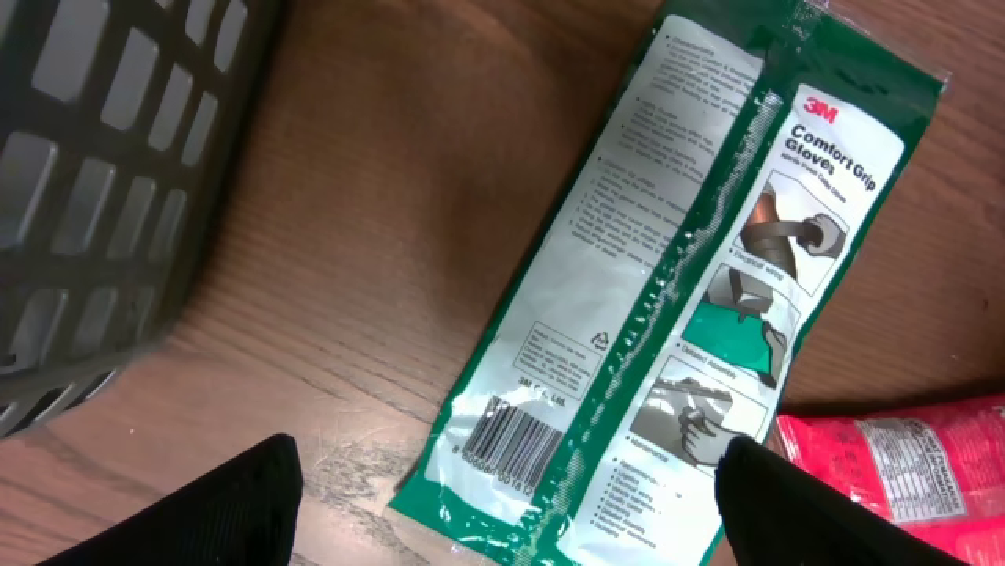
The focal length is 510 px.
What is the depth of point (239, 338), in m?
0.233
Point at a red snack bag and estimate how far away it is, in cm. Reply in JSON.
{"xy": [913, 461], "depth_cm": 22.5}
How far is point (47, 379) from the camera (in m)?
0.149
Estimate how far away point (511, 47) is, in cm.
24.5
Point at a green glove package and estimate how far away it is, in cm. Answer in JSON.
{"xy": [765, 120], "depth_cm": 23.1}
